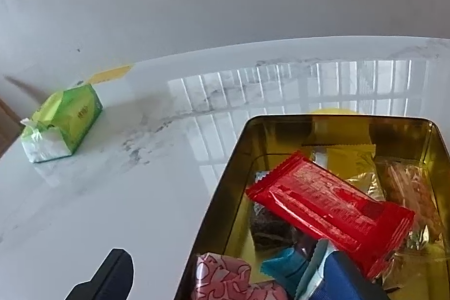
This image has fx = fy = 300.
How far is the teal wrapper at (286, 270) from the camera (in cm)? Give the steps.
True span ≈ 2.5 cm
Opposite edges: (276, 282), (302, 253)
Apparent span = sqrt((302 - 276)^2 + (282 - 253)^2) = 39 px
Distance from the camera = focal length * true span / apparent span = 300 * 2.5 / 39 = 19.2 cm
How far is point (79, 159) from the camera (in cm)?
40.2
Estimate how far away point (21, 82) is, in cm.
135.7
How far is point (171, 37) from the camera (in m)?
1.115
